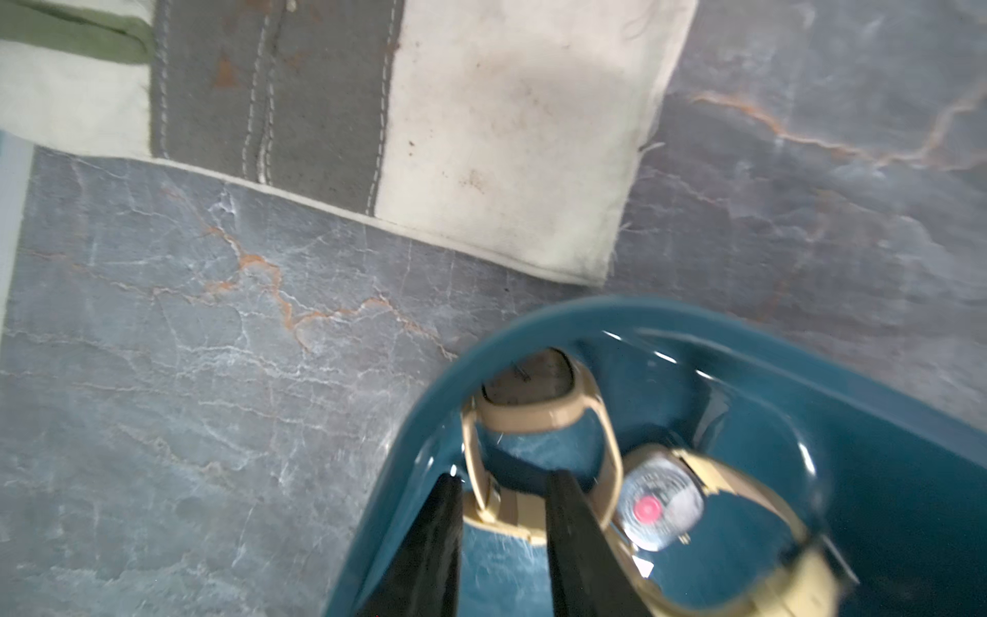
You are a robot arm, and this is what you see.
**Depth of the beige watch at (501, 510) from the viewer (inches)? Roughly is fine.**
5 inches.

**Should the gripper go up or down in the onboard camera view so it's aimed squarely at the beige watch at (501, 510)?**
Down.

